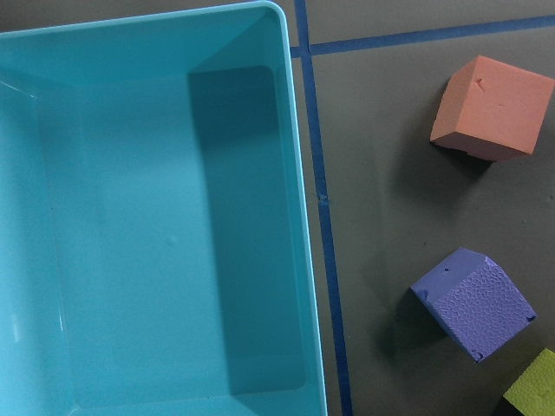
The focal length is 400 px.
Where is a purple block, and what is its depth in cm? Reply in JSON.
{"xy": [472, 303], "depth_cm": 31.7}
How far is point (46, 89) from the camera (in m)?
0.36
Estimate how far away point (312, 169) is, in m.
0.37
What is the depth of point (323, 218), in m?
0.37
